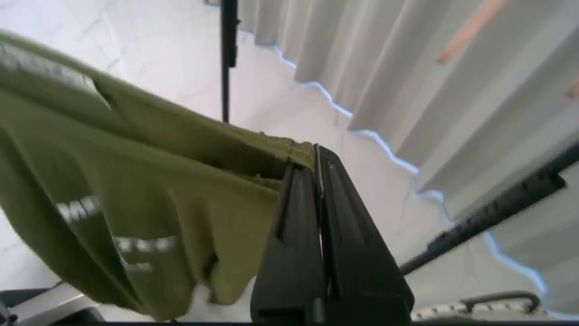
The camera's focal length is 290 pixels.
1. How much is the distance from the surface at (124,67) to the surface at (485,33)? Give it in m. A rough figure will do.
1.5 metres
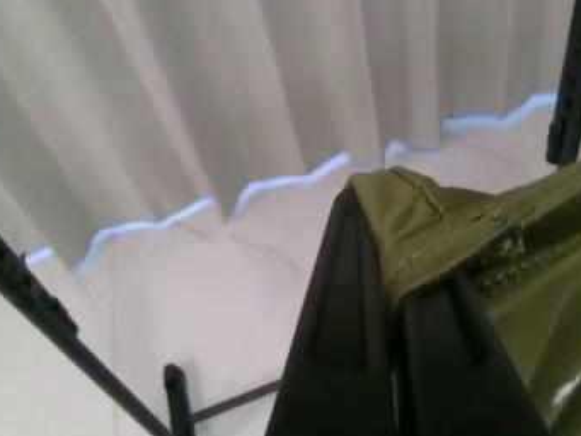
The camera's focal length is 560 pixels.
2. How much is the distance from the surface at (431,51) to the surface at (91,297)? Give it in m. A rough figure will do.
1.0 metres
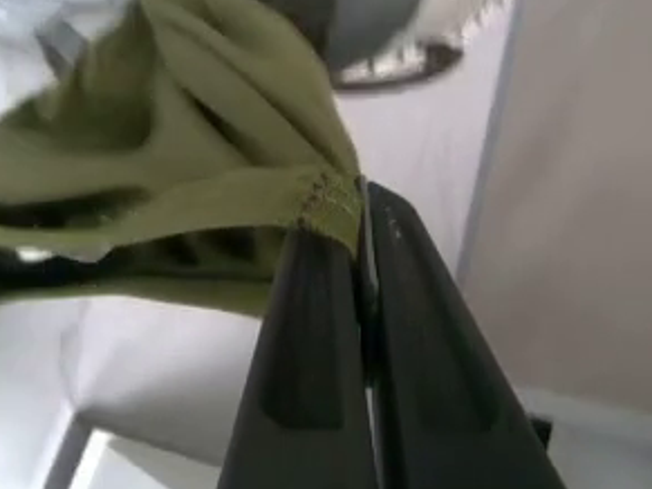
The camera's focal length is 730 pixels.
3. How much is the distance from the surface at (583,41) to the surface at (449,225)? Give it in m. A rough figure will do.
0.4 metres
